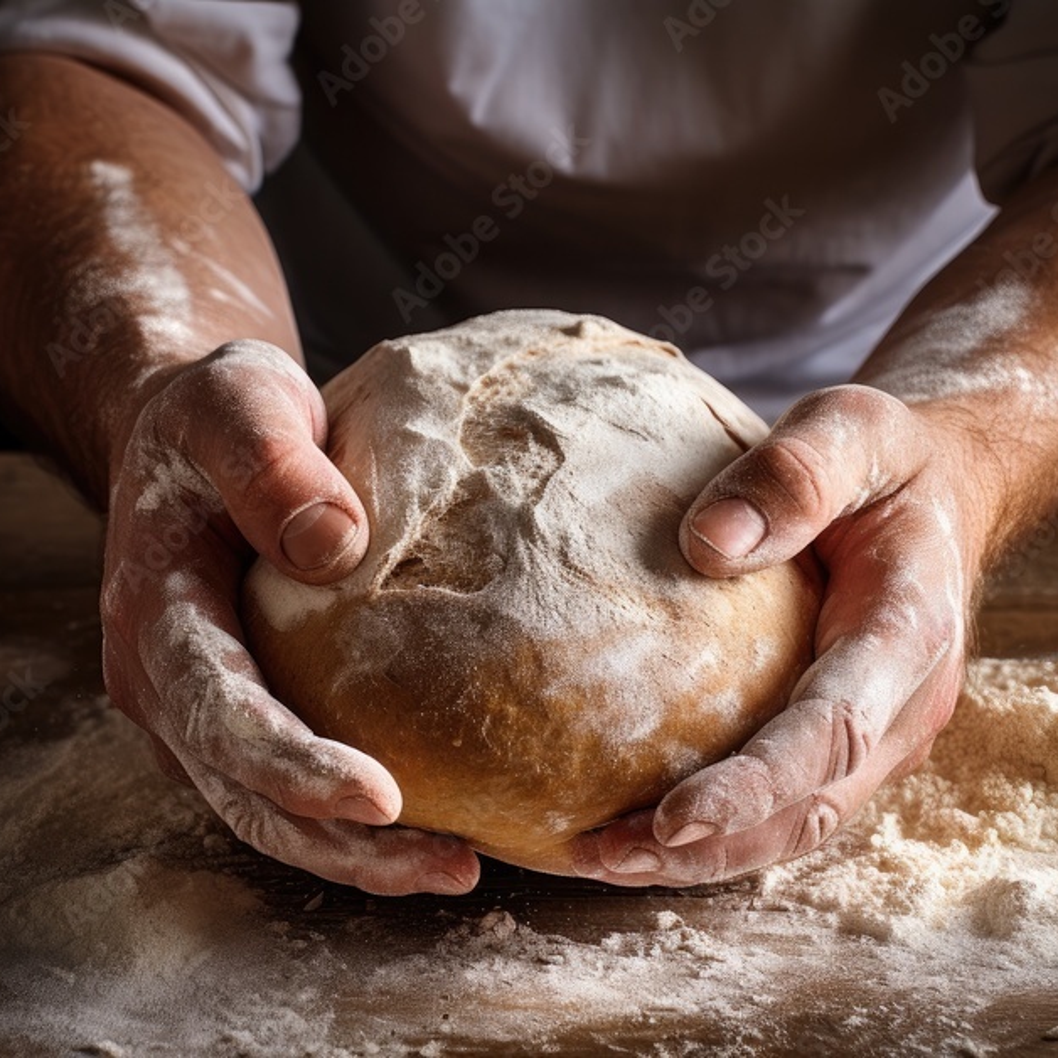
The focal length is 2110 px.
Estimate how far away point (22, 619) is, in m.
0.876
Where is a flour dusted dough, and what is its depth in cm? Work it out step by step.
Position in the image: (533, 583)
Edge pixels: (523, 310), (538, 866)
Apparent size = √((538 - 523)² + (866 - 310)²) = 556 px
Actual size ≈ 16.5 cm
Depth = focal length · actual size / apparent size = 2110 · 16.5 / 556 = 62.6 cm
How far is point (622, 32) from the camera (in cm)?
91.0
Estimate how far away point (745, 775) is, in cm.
58.7
